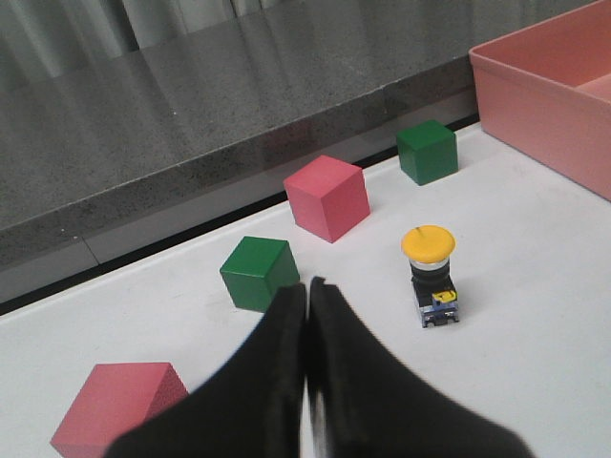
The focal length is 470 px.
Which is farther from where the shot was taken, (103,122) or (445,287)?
(103,122)

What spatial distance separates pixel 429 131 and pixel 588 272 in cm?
21.3

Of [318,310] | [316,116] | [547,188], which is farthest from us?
[316,116]

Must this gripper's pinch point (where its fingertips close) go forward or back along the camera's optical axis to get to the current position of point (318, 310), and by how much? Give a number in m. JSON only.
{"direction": "back", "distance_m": 0.020}

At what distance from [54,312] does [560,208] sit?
0.517m

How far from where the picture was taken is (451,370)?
1.131 feet

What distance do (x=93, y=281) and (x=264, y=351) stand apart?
509 mm

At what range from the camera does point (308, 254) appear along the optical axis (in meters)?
0.481

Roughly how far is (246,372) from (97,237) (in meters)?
0.500

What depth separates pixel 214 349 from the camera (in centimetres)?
41.2

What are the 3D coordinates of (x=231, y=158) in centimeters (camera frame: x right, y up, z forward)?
(-8.2, 5.6, 51.5)

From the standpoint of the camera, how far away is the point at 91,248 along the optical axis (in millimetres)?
526

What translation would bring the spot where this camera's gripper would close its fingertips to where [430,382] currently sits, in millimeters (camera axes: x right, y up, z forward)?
(90, -91, 226)

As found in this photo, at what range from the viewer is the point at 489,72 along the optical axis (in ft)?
1.670

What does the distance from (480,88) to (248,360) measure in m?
0.532

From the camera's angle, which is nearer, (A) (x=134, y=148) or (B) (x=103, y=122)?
(A) (x=134, y=148)

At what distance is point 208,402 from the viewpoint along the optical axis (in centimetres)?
6.4

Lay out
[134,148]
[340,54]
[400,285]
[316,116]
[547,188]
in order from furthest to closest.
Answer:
[340,54] → [134,148] → [316,116] → [547,188] → [400,285]

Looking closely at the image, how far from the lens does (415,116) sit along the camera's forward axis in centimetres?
56.7

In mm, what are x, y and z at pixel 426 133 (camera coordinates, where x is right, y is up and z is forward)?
(131, 84, 515)

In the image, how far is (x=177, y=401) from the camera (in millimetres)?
337

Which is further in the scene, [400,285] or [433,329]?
[400,285]

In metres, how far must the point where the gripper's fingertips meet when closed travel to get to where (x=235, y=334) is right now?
0.320

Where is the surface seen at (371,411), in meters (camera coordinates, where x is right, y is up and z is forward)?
(0.008, -0.026, 0.061)

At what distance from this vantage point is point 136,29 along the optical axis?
3.268ft

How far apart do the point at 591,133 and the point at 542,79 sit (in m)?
0.066

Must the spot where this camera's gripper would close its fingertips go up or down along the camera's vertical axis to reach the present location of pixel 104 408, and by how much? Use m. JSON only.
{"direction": "down", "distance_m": 0.098}
